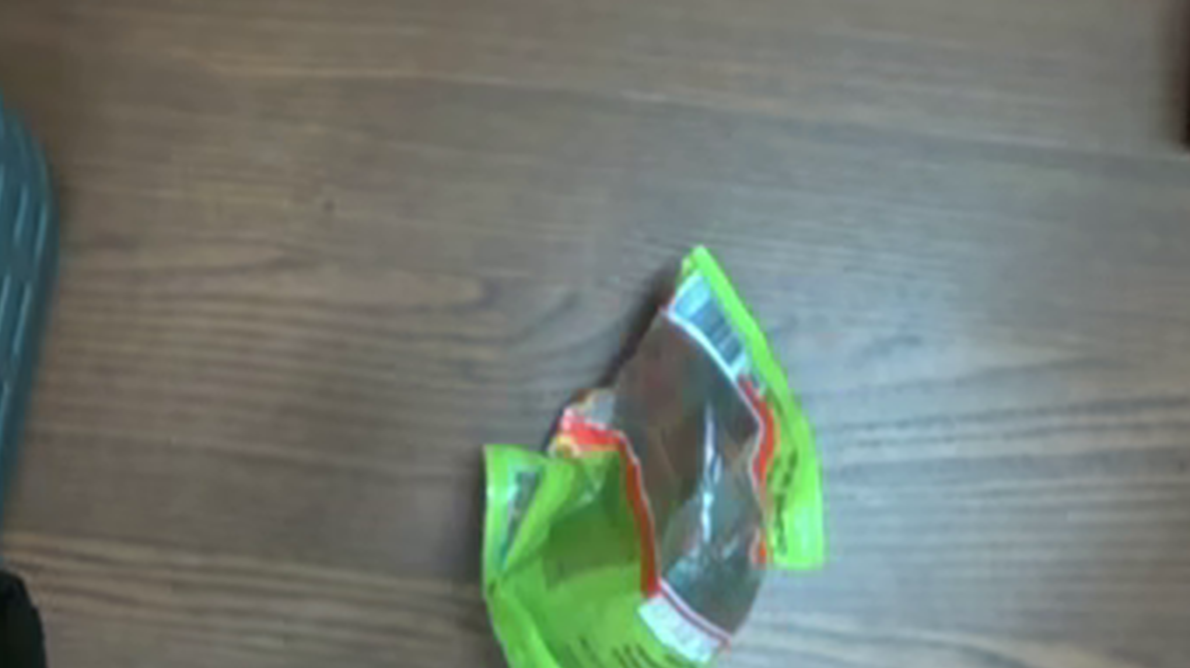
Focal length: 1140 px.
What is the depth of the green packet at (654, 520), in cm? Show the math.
Physical size: about 14.5 cm
Edge pixels: (509, 661), (788, 392)
Size in the image = sqrt((788 - 509)^2 + (661 - 392)^2) = 388 px
Depth = focal length * physical size / size in the image = 1140 * 14.5 / 388 = 42.6 cm
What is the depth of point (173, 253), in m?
0.48
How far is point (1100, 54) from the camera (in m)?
0.52
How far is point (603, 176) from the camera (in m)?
0.50
